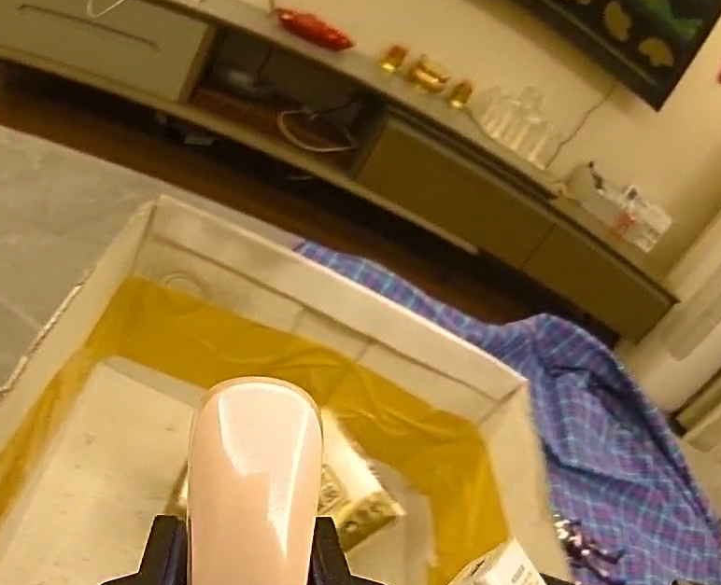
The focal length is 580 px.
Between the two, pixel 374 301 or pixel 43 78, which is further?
pixel 43 78

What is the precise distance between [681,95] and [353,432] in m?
2.02

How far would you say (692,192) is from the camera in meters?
1.97

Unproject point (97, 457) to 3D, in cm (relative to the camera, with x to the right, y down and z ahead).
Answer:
(-13.4, 8.4, 26.5)

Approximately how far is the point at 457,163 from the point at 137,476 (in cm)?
137.8

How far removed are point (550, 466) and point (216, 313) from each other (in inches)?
13.88

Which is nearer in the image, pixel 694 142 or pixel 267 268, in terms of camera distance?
pixel 267 268

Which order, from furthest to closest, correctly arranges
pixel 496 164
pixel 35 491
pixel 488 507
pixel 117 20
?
pixel 496 164
pixel 117 20
pixel 488 507
pixel 35 491

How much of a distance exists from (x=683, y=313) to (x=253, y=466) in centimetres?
212.4

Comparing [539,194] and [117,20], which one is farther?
[539,194]

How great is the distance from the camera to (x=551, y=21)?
60.83 inches

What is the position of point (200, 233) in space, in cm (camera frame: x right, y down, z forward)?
(-7.4, -2.9, 26.4)

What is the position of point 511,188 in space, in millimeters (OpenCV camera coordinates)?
(429, -297, 1577)

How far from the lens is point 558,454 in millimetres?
498

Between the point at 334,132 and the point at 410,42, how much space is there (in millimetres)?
396

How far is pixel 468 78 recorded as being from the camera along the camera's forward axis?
1.75 meters

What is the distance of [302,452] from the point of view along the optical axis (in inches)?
3.99

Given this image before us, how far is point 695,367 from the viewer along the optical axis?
1.88 metres

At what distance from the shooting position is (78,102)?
1.55 meters

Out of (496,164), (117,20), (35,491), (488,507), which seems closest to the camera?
(35,491)

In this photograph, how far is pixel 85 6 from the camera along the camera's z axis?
3.958ft

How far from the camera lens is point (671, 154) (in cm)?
188.6

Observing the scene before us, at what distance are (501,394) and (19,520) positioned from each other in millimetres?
264
